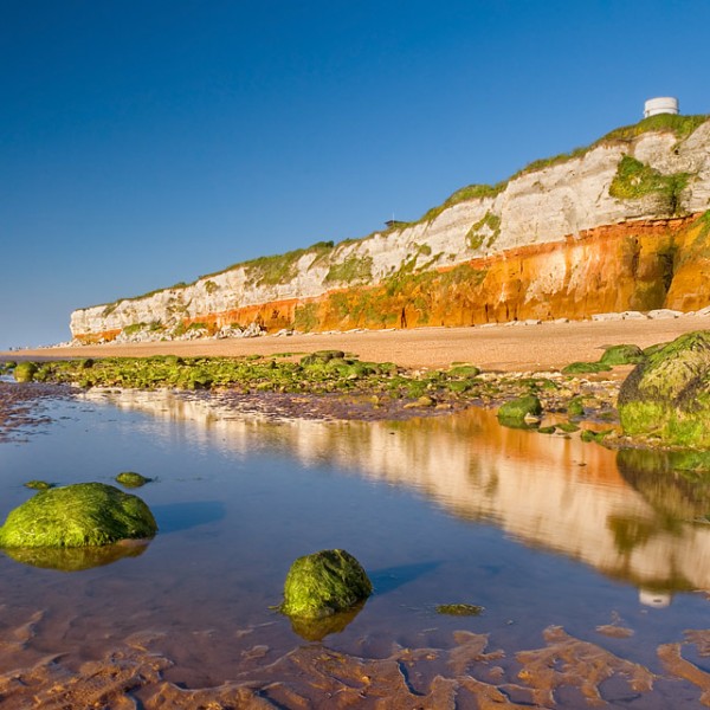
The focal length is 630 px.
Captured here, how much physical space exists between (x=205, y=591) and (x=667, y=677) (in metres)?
3.24

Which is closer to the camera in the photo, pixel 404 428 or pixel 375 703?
pixel 375 703

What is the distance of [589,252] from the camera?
39719mm

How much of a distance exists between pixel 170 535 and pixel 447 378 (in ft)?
45.1

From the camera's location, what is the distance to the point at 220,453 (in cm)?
1039

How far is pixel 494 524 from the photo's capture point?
6.49m

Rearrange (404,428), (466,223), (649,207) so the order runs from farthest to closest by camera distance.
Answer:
(466,223) → (649,207) → (404,428)

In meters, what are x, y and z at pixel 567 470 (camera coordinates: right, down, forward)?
(2.91, 1.58, 8.64)

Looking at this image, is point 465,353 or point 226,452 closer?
point 226,452

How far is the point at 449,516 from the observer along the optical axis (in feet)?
22.4

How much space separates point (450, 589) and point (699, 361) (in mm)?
7168

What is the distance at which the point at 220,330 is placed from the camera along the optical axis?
3140 inches

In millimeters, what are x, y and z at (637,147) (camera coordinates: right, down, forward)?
(17801, -13099, 39812)

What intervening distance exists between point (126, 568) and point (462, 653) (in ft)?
9.99

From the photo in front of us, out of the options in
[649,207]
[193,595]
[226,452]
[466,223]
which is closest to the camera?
[193,595]

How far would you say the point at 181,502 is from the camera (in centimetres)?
754

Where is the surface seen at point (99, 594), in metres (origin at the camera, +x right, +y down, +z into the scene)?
(-1.98, 1.86, 4.90)

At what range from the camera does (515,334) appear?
31625 millimetres

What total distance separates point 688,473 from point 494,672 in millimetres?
5933

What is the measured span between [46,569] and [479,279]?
43393 mm

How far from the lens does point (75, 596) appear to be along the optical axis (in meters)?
4.86

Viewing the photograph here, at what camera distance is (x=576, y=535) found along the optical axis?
6.16 metres

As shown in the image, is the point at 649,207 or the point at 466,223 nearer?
the point at 649,207
